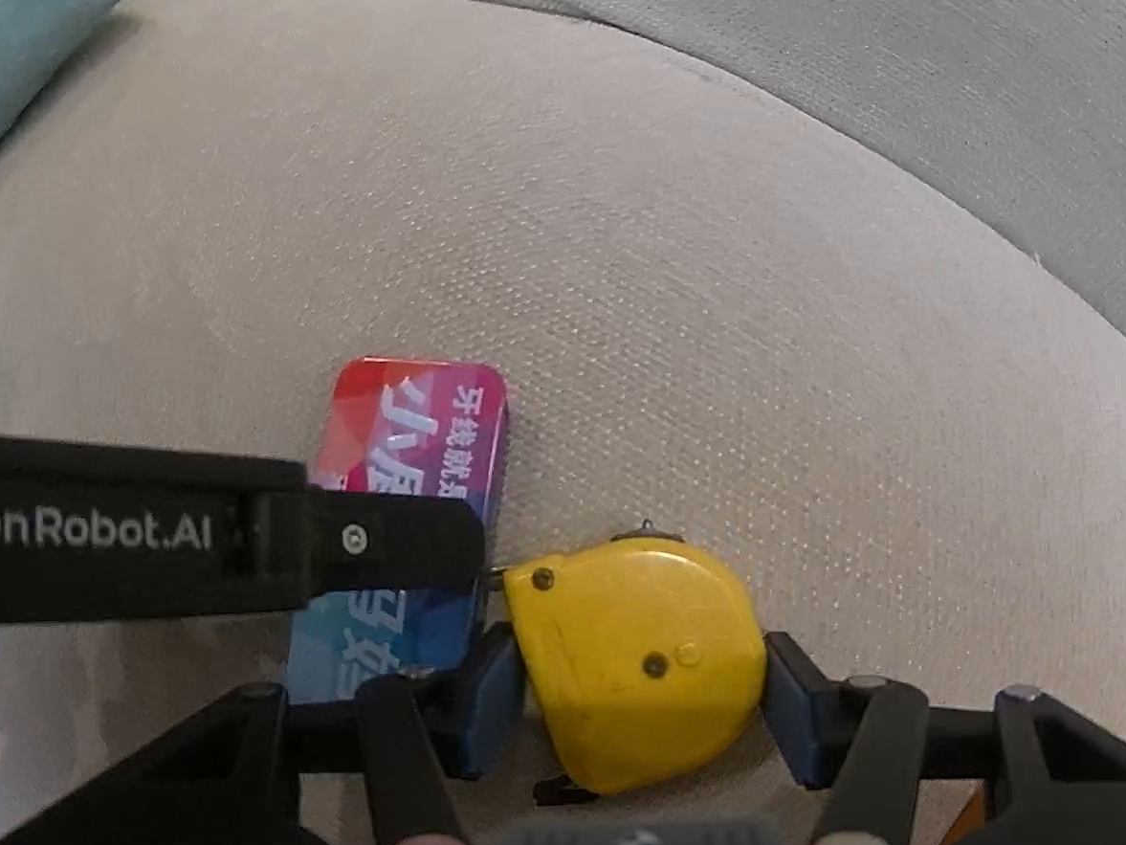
The yellow tape measure less wide than 2 cm?
[1] No [2] Yes
[1]
What depth would a depth sensor at the camera report for the yellow tape measure?
[1] 5.7 cm [2] 12.0 cm
[2]
Can you tell how far the box is from the camera?
[1] 52.1 cm [2] 27.5 cm [3] 14.5 cm
[3]
